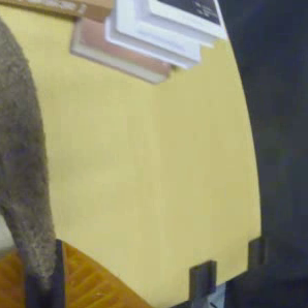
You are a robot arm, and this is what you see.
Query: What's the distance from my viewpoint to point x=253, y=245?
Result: 665 millimetres
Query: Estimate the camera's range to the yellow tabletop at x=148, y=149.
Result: 510 millimetres
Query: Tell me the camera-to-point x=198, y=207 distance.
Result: 566 millimetres
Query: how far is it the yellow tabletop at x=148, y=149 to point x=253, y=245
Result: 353 millimetres
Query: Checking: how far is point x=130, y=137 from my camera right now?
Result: 494 millimetres
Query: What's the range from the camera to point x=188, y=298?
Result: 549 millimetres
